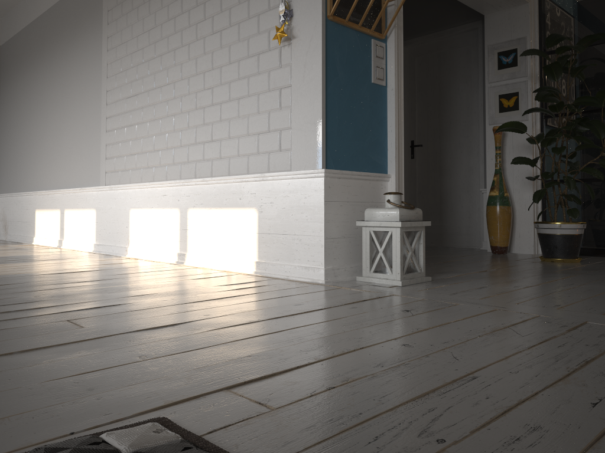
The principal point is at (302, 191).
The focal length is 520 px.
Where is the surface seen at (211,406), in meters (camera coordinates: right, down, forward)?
(-0.18, 0.42, 1.01)

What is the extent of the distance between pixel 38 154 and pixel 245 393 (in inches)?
224

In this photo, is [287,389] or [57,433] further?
[287,389]

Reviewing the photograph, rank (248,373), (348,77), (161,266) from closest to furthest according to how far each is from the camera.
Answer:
1. (248,373)
2. (348,77)
3. (161,266)

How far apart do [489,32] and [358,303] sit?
3705 mm

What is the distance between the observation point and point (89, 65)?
16.3 feet

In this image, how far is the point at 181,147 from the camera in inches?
146

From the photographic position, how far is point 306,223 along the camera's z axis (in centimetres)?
283

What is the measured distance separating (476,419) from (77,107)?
505 centimetres

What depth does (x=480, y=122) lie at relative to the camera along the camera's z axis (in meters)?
5.24

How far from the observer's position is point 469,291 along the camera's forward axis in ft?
8.04

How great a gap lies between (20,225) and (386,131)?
5083 mm

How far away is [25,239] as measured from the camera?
6121 millimetres

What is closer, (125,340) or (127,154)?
(125,340)

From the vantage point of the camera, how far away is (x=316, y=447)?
2.74 ft

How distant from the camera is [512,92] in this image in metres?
4.71

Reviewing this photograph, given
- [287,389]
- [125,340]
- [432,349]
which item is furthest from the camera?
[125,340]

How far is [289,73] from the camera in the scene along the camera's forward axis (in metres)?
2.92

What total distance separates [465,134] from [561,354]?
170 inches

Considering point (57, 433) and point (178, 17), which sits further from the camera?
point (178, 17)

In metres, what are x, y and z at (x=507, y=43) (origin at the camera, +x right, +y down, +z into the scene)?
(1.87, -1.34, 4.76)

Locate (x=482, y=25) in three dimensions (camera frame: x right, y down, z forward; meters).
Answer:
(1.79, -1.66, 5.21)

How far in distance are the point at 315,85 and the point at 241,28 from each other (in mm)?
783
